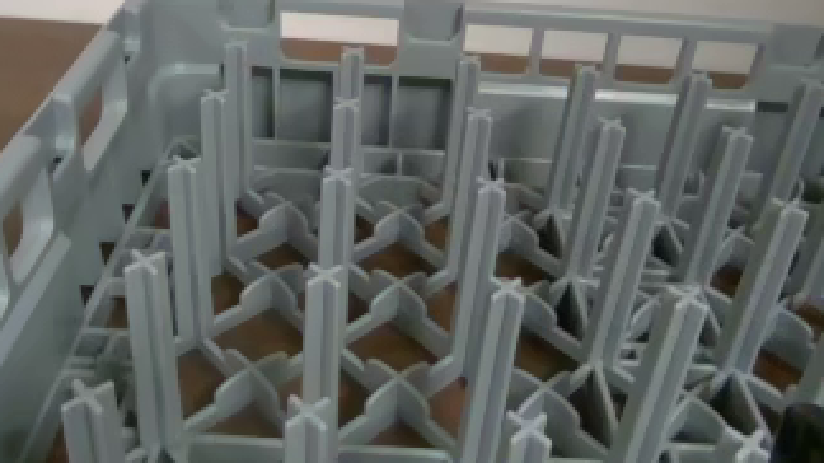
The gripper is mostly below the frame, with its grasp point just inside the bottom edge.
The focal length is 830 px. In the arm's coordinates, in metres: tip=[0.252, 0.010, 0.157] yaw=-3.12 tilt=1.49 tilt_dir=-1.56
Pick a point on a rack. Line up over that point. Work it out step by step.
Rack: pixel (583, 324)
Where the gripper would land: below the image
Gap right in the image ≈ 0.095 m
Gap up in the image ≈ 0.196 m
Image right, in the arm's axes = (cos(yaw), sin(yaw)) = (cos(-3.12), sin(-3.12)) = (-1.000, -0.022)
Image up, in the arm's axes = (-sin(yaw), cos(yaw)) = (0.022, -1.000)
Move = gap right * image right + gap up * image up = 0.095 * (-1.000, -0.022) + 0.196 * (0.022, -1.000) = (-0.091, -0.198) m
Target = tip + move = (0.252, 0.010) + (-0.091, -0.198) = (0.161, -0.188) m
Length of the move = sqrt((-0.091)^2 + (-0.198)^2) = 0.218 m
Lined up already (within 0.02 m)? 0.218 >= 0.02, so no
